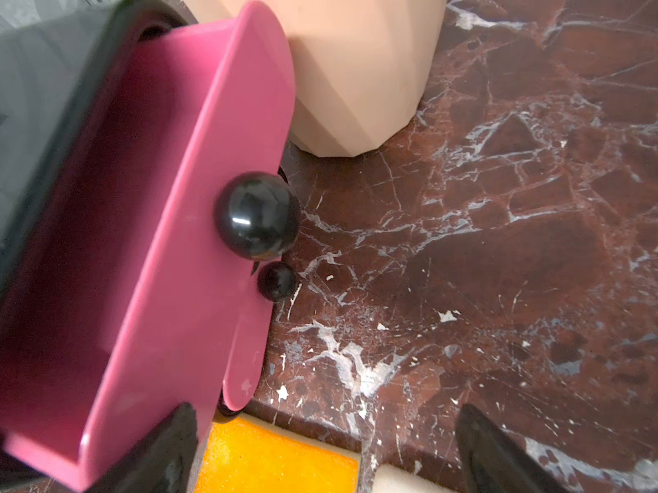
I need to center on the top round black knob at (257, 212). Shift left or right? left
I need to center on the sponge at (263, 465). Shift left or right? left
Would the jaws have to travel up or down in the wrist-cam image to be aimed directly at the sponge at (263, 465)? down
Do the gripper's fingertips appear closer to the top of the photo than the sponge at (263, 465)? yes
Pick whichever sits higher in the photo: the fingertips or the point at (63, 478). the fingertips
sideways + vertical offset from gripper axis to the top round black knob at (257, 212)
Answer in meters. left by 0.023 / up by 0.056
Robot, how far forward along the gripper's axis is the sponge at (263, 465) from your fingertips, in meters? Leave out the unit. 0.055
